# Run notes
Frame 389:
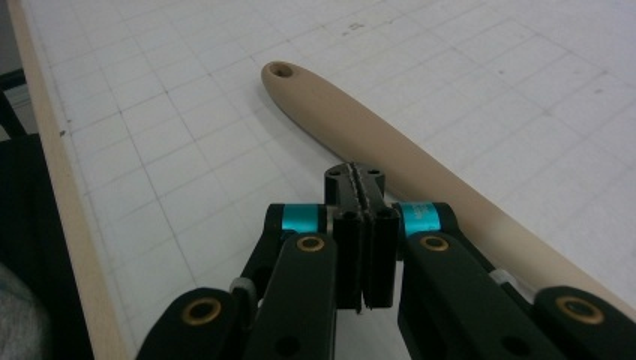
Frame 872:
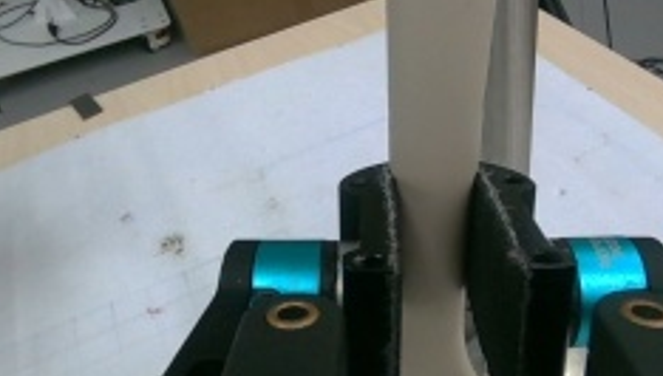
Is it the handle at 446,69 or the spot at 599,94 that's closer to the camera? handle at 446,69
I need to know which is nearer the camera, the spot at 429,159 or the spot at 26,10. spot at 429,159
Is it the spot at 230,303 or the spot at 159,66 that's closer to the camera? spot at 230,303
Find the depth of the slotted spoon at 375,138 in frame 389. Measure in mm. 116
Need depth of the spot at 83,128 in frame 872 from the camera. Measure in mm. 580
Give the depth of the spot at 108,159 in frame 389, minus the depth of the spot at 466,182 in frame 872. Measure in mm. 45
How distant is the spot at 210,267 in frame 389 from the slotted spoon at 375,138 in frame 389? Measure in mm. 74
